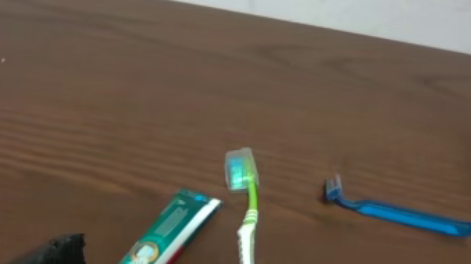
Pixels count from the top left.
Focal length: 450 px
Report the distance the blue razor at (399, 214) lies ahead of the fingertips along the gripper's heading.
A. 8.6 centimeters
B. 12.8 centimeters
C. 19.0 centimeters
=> C
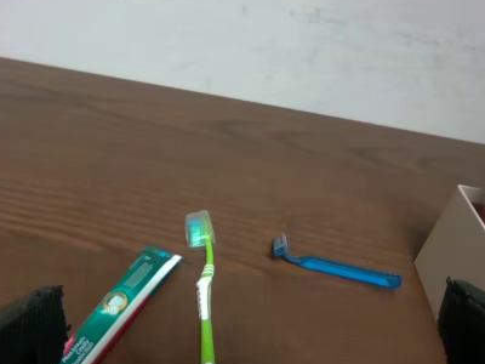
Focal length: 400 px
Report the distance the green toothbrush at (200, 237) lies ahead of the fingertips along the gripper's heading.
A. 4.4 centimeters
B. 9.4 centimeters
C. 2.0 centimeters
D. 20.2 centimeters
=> D
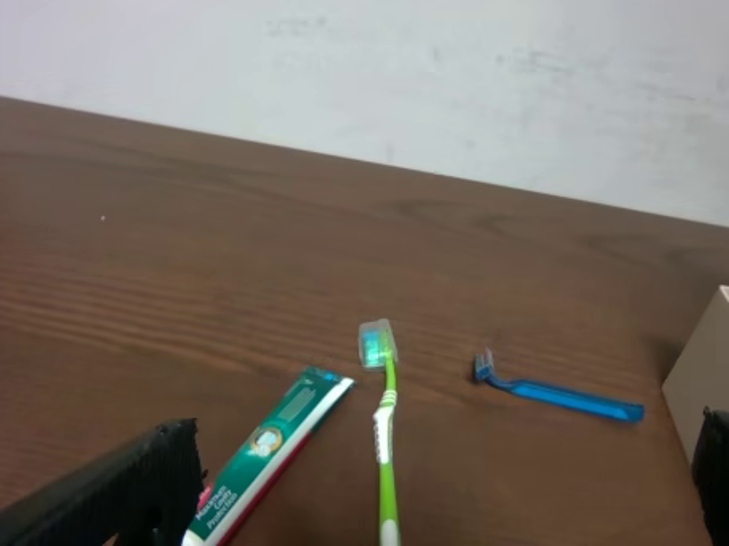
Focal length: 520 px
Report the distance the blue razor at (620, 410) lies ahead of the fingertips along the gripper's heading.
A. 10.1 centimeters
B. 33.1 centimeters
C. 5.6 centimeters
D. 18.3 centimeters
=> D
